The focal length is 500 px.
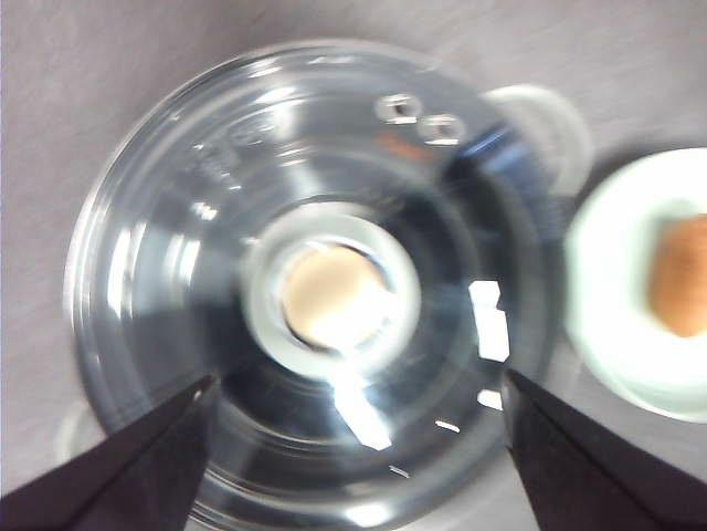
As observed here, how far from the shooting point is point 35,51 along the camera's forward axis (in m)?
0.382

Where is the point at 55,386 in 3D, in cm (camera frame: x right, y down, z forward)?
(-22.9, 8.9, 37.0)

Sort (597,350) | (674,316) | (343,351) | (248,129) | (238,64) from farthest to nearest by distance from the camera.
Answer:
(597,350) → (674,316) → (248,129) → (238,64) → (343,351)

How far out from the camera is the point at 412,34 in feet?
1.306

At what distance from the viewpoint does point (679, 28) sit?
41.2 cm

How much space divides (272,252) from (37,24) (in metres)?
0.332

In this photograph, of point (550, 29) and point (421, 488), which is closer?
point (421, 488)

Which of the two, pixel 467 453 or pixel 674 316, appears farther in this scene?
pixel 674 316

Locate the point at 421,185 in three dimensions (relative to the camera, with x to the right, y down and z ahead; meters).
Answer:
(0.036, -0.053, 0.335)

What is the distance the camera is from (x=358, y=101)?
25.2 cm

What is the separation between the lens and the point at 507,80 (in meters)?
0.402

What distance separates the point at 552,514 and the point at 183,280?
268 mm

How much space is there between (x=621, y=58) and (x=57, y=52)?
44.2cm

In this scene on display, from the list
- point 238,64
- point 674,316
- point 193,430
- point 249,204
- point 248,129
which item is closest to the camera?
point 193,430

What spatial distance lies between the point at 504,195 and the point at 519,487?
0.238 meters

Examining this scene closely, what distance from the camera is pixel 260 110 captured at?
0.856 feet

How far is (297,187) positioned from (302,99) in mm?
86

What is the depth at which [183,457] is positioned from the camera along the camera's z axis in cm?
10.2

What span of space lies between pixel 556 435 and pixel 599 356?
1.079 ft

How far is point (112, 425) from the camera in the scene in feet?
0.776

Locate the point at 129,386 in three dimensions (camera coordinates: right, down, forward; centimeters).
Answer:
(-11.6, 6.0, 24.7)

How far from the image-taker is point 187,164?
263 millimetres
